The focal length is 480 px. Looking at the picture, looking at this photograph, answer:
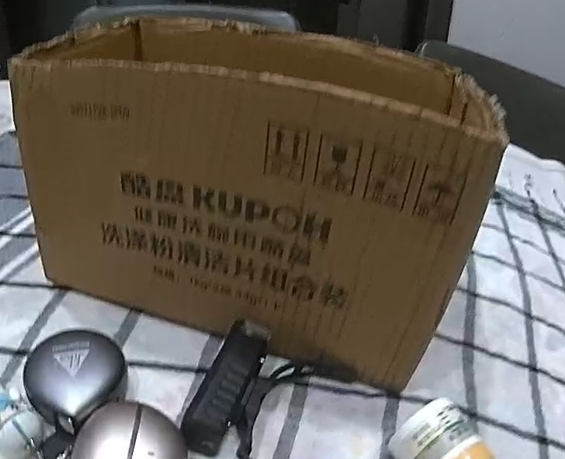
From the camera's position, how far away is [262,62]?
318 mm

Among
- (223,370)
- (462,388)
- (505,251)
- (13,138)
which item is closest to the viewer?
(223,370)

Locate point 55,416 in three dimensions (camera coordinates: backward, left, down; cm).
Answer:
(-19.3, 10.5, 8.5)

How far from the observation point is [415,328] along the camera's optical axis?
8.77 inches

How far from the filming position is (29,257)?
309mm

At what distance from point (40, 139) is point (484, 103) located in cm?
22.3

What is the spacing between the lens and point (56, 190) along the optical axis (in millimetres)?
238

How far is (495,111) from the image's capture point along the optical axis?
209mm

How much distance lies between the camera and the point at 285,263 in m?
0.225

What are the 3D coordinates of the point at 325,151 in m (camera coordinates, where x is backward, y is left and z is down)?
(-0.191, -0.018, -0.032)

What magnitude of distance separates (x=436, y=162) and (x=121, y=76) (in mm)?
132

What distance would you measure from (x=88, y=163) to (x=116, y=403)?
0.386ft

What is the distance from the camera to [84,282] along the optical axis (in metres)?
0.272

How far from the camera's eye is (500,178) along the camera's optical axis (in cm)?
54.6

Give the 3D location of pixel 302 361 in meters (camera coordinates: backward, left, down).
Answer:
(-0.255, -0.012, 0.071)

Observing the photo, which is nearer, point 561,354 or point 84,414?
point 84,414

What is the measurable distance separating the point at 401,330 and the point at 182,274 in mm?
115

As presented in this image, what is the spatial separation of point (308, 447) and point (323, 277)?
0.083 meters

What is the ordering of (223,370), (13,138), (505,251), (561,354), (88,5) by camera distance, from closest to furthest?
1. (223,370)
2. (561,354)
3. (505,251)
4. (13,138)
5. (88,5)

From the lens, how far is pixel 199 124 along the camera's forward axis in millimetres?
199

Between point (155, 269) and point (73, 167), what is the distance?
0.070 m

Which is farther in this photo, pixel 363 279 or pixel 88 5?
pixel 88 5

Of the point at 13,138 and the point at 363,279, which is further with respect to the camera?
the point at 13,138
